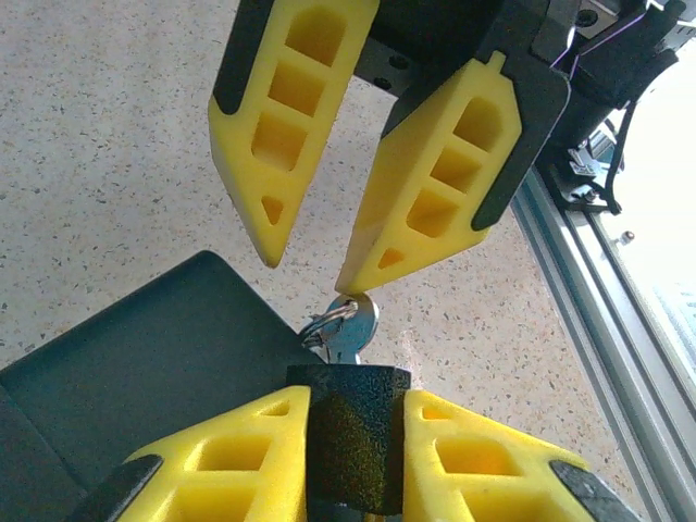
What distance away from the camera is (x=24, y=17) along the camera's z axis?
1.088 ft

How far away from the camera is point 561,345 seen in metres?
0.311

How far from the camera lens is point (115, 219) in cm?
26.4

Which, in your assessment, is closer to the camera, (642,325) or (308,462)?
(308,462)

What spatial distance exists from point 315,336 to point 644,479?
0.928 ft

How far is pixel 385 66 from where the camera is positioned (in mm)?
135

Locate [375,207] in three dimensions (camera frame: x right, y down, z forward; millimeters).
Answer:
(7, -14, 115)

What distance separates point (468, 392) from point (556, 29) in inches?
8.82

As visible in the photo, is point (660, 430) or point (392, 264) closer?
point (392, 264)

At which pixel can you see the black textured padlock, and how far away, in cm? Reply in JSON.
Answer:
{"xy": [350, 458], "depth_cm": 8.1}

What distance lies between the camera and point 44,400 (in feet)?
0.312

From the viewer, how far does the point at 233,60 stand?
85 mm

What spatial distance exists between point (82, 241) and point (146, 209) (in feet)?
0.139

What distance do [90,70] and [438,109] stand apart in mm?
333

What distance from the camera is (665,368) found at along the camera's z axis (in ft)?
1.070

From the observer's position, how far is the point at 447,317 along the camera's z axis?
0.970 feet

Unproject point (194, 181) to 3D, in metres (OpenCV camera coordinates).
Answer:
(-0.108, -0.056, 0.296)

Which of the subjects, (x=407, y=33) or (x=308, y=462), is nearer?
(x=308, y=462)
